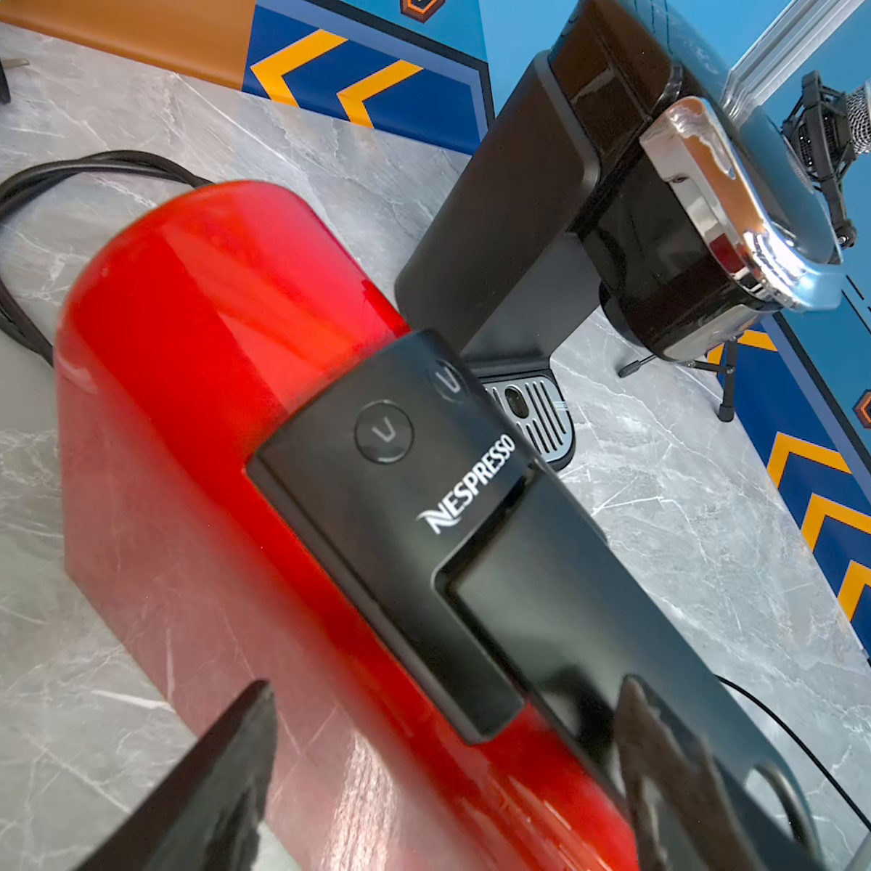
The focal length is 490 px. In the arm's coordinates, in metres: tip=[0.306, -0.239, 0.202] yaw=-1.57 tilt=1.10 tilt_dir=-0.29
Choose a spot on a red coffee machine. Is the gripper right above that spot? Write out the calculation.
Red coffee machine: pixel (326, 533)
Where the gripper would land: (449, 703)
Gap right in the picture ~ -0.029 m
Gap up in the picture ~ 0.026 m
Picture right, in the arm's axes = (cos(yaw), sin(yaw)) = (cos(-1.57), sin(-1.57)) = (0.001, -1.000)
Picture up, in the arm's axes = (-sin(yaw), cos(yaw)) = (1.000, 0.001)
Move = gap right * picture right + gap up * picture up = -0.029 * (0.001, -1.000) + 0.026 * (1.000, 0.001) = (0.026, 0.029) m
New position = tip + move = (0.306, -0.239) + (0.026, 0.029) = (0.332, -0.210) m
Length of the move = sqrt(0.026**2 + 0.029**2) = 0.039 m
Lined up (within 0.02 m)? 0.039 >= 0.02, so no
